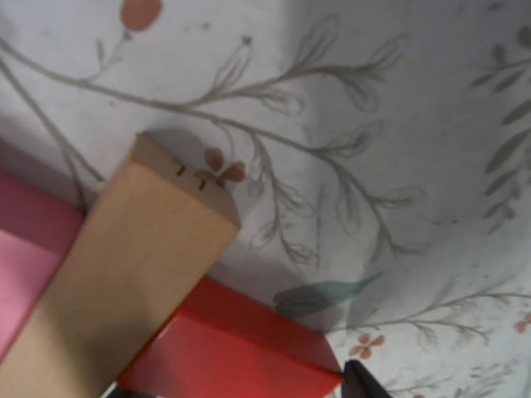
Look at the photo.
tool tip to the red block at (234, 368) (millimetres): 21
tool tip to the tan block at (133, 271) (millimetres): 57
